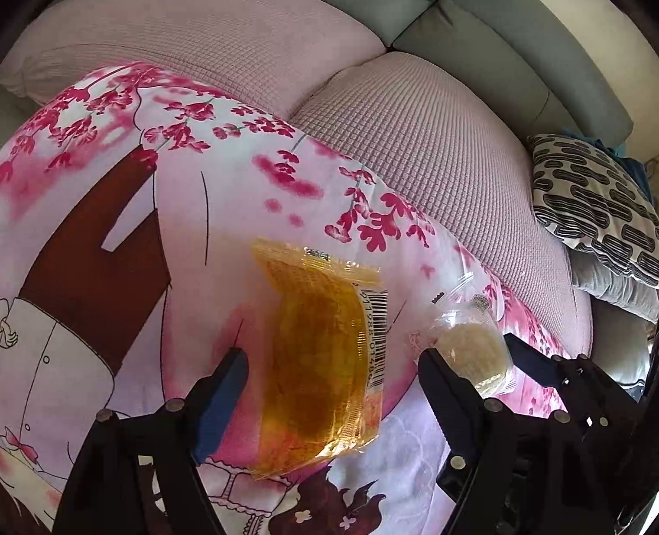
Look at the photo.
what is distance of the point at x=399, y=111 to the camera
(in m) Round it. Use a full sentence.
Measured from the camera, the point at x=399, y=111 is 0.27 m away.
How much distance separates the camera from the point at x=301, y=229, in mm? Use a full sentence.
In this image, the depth of the point at x=301, y=229 is roughly 157 mm.
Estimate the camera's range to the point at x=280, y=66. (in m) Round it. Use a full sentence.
The point at x=280, y=66 lies at roughly 0.25 m from the camera.
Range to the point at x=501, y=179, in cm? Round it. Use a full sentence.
The distance from the camera to the point at x=501, y=179 is 31 cm.
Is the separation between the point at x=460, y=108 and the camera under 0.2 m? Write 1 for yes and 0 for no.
0
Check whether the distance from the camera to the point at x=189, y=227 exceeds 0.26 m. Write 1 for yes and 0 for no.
0
